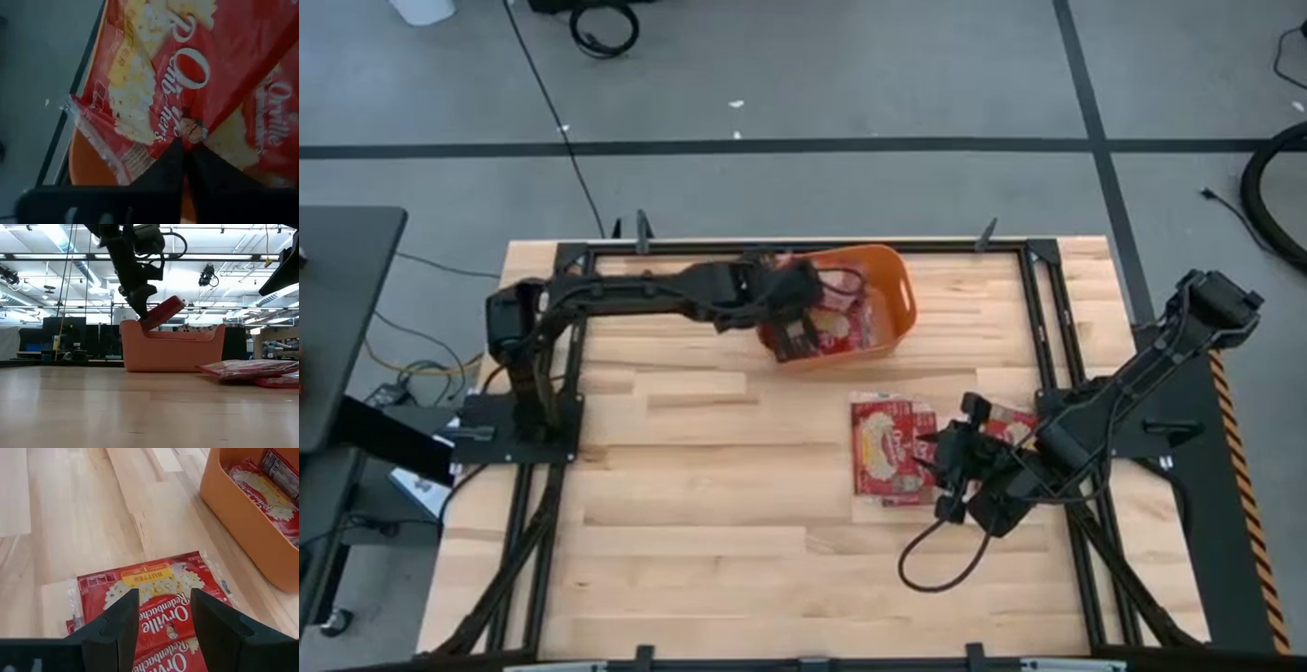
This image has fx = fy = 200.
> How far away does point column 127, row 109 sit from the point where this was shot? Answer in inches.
About 5.3 in
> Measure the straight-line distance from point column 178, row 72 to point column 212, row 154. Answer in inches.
About 2.0 in
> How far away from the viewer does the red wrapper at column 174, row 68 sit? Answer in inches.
About 4.4 in
